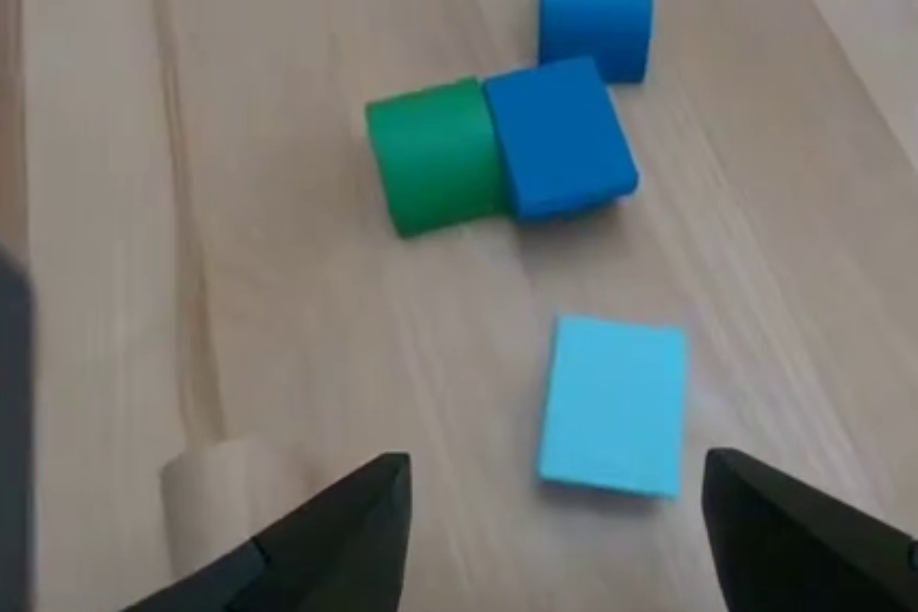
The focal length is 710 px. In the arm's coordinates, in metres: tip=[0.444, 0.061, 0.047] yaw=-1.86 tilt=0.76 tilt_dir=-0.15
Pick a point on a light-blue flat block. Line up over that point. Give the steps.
Light-blue flat block: at (615, 406)
Where the gripper would land: (573, 529)
Gap right in the image: about 0.010 m
Gap up in the image: about 0.023 m
Image right, in the arm's axes = (cos(yaw), sin(yaw)) = (cos(-1.86), sin(-1.86)) = (-0.285, -0.958)
Image up, in the arm's axes = (-sin(yaw), cos(yaw)) = (0.958, -0.285)
Move = gap right * image right + gap up * image up = 0.010 * (-0.285, -0.958) + 0.023 * (0.958, -0.285) = (0.019, -0.016) m
Target = tip + move = (0.444, 0.061) + (0.019, -0.016) = (0.463, 0.045) m
Distance to move = sqrt(0.019^2 + (-0.016)^2) = 0.025 m
Lined up already (within 0.02 m)? 0.025 >= 0.02, so no
